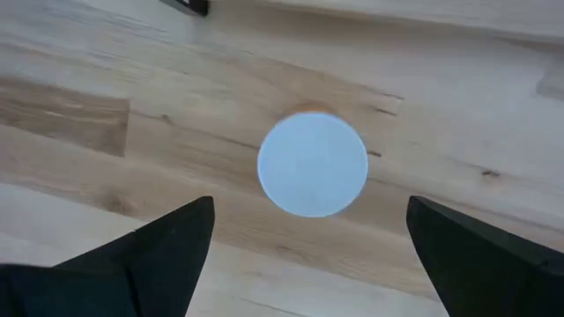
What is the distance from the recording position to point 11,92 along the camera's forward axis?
185 millimetres

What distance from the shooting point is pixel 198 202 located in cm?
9.8

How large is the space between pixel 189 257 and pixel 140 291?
0.023 m

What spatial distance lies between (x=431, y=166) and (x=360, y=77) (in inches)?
2.87

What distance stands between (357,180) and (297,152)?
2.7 cm

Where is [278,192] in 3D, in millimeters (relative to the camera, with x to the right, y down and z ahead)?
(-3, 14, 121)

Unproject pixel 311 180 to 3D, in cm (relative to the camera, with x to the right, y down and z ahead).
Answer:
(1.1, 0.8, 11.9)

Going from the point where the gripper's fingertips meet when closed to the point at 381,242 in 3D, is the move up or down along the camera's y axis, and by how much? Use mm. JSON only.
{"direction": "down", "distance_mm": 40}

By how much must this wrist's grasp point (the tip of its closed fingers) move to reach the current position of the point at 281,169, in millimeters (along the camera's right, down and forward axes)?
(-12, -14, 9)

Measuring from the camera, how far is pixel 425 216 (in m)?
0.093

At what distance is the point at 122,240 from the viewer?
70 mm

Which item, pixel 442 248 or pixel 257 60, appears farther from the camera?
pixel 257 60

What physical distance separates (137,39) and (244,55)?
0.066 meters

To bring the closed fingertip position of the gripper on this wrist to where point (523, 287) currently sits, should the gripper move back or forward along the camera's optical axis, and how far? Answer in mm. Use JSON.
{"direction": "back", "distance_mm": 50}

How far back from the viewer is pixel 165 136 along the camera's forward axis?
18.7 cm

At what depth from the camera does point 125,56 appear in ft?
0.570

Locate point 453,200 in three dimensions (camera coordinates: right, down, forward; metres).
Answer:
(0.111, 0.027, 0.187)

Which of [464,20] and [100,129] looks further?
[100,129]

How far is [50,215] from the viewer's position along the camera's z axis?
0.693 ft

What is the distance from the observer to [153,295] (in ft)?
0.222

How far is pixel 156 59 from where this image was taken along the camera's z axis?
173 millimetres

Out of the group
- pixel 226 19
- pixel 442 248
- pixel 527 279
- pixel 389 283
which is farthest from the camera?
pixel 389 283

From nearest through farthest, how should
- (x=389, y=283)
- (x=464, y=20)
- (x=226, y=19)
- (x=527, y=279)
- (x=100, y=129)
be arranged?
(x=527, y=279)
(x=464, y=20)
(x=226, y=19)
(x=100, y=129)
(x=389, y=283)

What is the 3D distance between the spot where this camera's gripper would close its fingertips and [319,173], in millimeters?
16

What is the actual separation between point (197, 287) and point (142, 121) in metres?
0.133

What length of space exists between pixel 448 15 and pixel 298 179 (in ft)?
0.301
